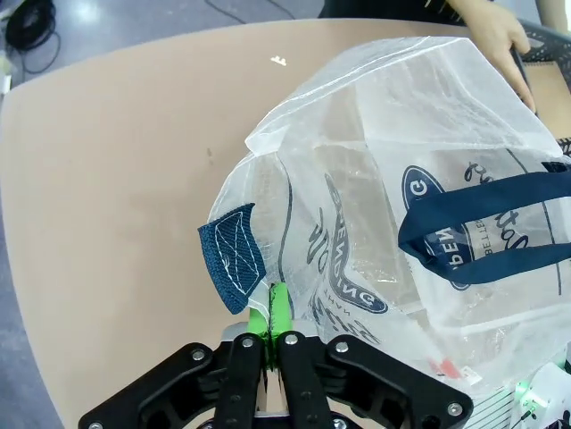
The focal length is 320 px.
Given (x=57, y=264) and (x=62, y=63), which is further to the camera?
(x=62, y=63)

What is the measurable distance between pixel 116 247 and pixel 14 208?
0.573ft

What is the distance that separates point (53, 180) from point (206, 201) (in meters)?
0.21

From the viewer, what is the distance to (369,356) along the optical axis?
97 millimetres

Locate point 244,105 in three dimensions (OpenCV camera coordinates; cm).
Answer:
(-4.9, -13.8, 37.5)

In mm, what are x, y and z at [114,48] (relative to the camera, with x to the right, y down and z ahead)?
(-783, -779, 1199)

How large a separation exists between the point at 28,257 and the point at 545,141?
568 millimetres

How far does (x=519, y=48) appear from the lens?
0.30 metres

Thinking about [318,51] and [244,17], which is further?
[244,17]

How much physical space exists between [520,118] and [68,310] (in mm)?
515

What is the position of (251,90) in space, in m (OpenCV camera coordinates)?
(-0.042, -0.157, 0.376)

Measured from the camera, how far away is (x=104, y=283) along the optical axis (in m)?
0.35

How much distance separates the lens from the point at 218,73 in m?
0.37

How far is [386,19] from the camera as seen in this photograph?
41.7cm

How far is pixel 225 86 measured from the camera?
0.37 meters

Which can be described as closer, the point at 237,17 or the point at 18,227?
the point at 18,227

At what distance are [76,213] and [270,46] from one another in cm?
32.7

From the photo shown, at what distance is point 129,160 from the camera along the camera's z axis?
1.169 ft

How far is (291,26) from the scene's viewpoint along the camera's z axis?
15.09 inches

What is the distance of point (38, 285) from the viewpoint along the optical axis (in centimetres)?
33.7

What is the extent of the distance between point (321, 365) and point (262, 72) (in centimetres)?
36.4
